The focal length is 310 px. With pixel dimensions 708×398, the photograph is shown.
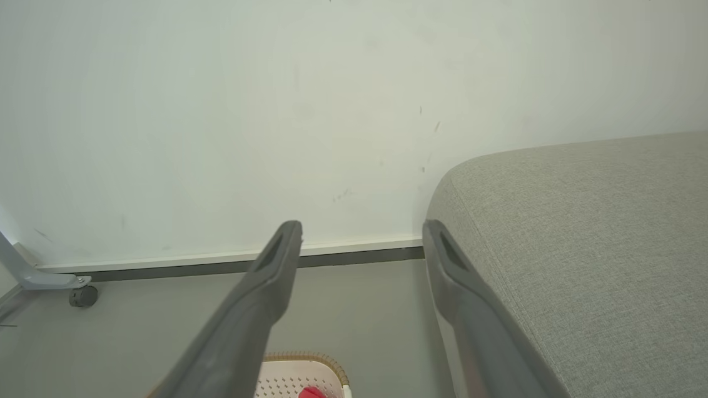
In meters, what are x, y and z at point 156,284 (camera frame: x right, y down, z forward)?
(-0.545, 0.236, 0.839)

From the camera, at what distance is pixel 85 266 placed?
849 mm

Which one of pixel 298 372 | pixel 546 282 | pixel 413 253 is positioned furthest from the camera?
pixel 413 253

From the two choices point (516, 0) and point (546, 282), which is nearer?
point (546, 282)

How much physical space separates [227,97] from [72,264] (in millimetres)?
706

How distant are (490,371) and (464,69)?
23.97 inches

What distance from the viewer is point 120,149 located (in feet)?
2.28

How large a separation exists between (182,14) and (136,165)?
34.6cm

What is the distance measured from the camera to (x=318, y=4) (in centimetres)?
54.3

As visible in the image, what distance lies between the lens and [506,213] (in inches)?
13.65

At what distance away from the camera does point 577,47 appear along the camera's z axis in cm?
53.2

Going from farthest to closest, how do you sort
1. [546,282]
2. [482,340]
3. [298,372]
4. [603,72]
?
[603,72] → [298,372] → [546,282] → [482,340]

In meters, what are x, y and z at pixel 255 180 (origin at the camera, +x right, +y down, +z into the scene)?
(-0.223, -0.042, 0.709)

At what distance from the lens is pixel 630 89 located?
551mm

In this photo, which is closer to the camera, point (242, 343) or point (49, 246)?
point (242, 343)

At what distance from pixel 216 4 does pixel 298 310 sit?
626 mm

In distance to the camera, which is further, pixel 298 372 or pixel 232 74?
pixel 232 74

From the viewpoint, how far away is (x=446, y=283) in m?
0.08

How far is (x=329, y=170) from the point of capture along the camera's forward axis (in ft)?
2.24

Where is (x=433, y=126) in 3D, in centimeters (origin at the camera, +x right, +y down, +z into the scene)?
(16.4, -14.8, 62.2)

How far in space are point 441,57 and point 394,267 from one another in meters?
0.48

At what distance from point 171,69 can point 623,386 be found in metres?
0.78

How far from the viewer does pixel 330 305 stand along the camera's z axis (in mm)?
695
